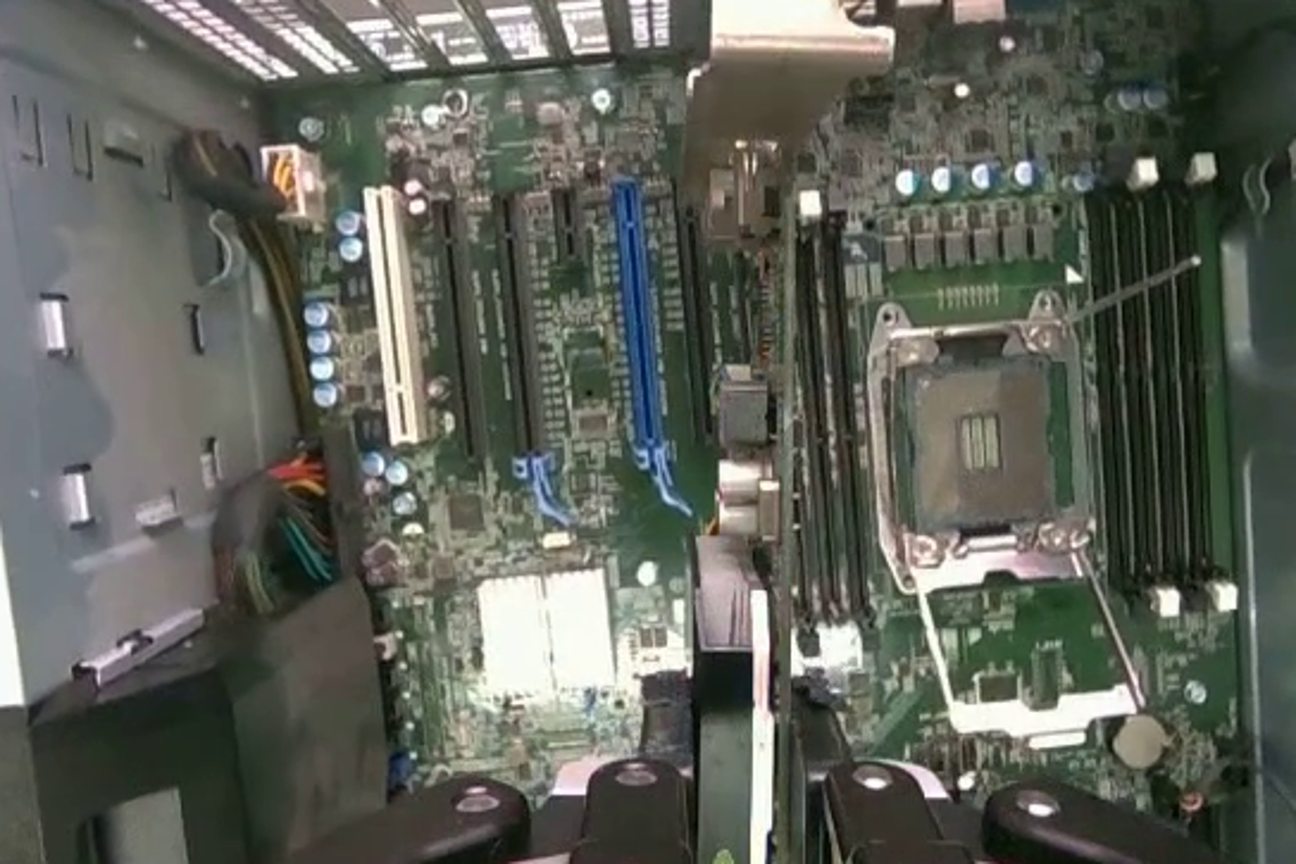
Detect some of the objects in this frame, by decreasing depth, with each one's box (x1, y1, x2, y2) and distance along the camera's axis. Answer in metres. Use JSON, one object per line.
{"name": "silver cpu socket", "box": [867, 290, 1094, 593], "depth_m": 0.332}
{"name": "black memory slot", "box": [1155, 190, 1201, 583], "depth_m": 0.332}
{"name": "black memory slot", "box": [1086, 193, 1136, 588], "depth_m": 0.331}
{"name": "black memory slot", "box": [796, 233, 843, 621], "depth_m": 0.330}
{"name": "black memory slot", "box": [1124, 195, 1167, 581], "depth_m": 0.329}
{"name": "black memory slot", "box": [1172, 193, 1217, 578], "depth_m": 0.326}
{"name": "black memory slot", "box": [820, 214, 874, 624], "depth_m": 0.326}
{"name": "black memory slot", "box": [1139, 190, 1189, 583], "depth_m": 0.323}
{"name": "blue expansion slot", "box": [612, 179, 693, 516], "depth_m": 0.320}
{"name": "black memory slot", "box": [677, 202, 715, 443], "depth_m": 0.318}
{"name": "black memory slot", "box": [550, 188, 586, 264], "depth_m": 0.318}
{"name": "black memory slot", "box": [431, 198, 486, 464], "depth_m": 0.317}
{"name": "black memory slot", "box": [493, 195, 543, 457], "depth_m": 0.316}
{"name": "white expansion slot", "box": [362, 186, 429, 445], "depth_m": 0.312}

